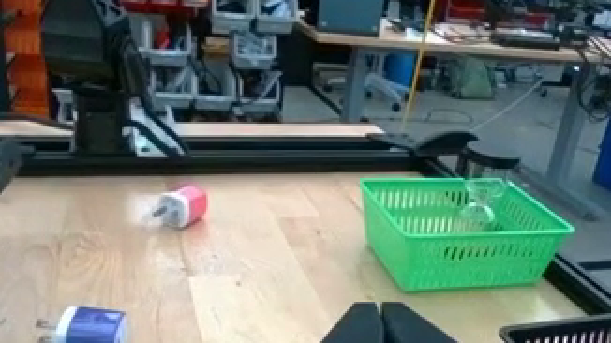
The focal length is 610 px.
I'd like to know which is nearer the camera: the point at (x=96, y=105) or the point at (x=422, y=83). Between the point at (x=96, y=105) and the point at (x=422, y=83), the one that comes first in depth is the point at (x=96, y=105).
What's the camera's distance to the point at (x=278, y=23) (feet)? The point at (x=278, y=23) has a depth from the camera of 7.2 ft.
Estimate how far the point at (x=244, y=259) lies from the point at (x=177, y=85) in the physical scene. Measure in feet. The actual distance between the point at (x=177, y=85) and the point at (x=244, y=259) is close to 6.0 ft.
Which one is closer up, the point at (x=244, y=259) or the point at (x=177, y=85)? Weighing the point at (x=244, y=259) against the point at (x=177, y=85) for camera distance, the nearer is the point at (x=244, y=259).
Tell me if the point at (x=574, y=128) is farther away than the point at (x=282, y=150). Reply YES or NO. YES
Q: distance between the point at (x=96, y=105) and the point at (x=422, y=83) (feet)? The point at (x=422, y=83) lies at a distance from the point at (x=96, y=105) of about 14.6 ft.
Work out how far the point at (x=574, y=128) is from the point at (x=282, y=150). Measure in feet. From the point at (x=574, y=128) to the point at (x=282, y=150) it is 8.6 ft.
